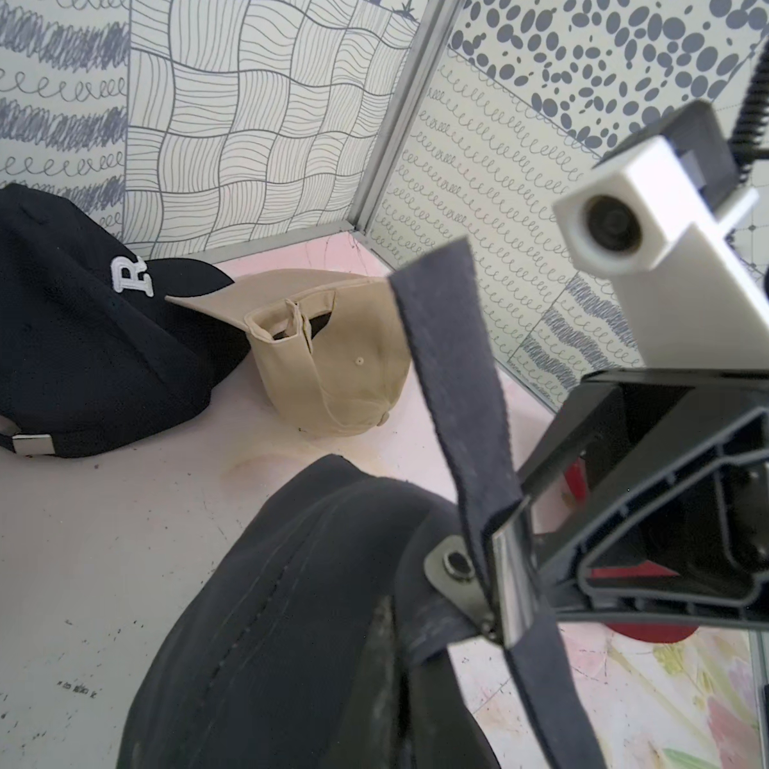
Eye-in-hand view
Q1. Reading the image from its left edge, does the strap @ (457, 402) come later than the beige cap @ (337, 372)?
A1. yes

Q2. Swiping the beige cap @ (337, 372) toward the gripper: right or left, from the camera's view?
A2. right

